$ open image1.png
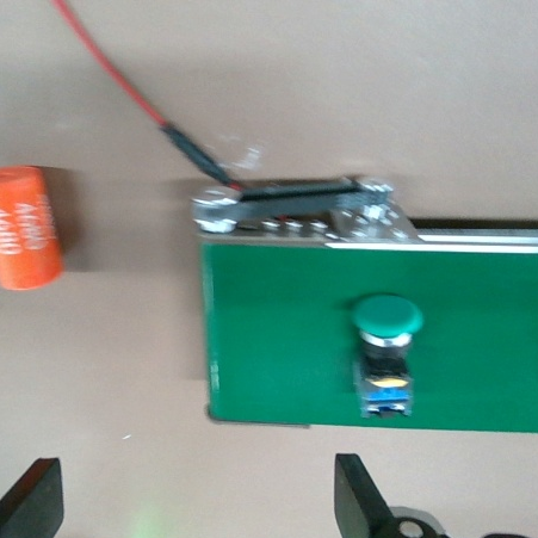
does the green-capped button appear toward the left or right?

Right

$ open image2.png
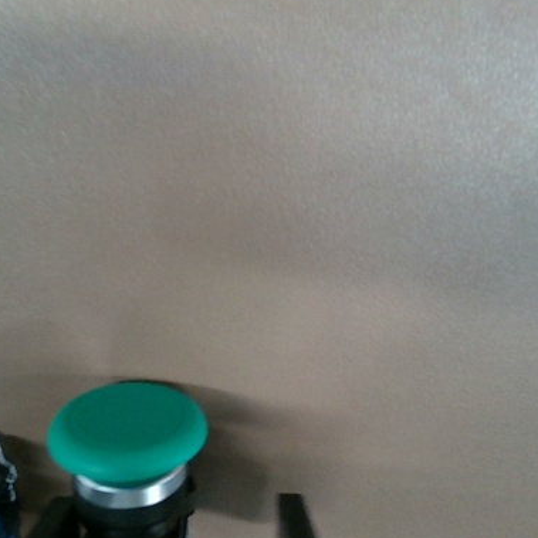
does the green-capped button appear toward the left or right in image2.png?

Left

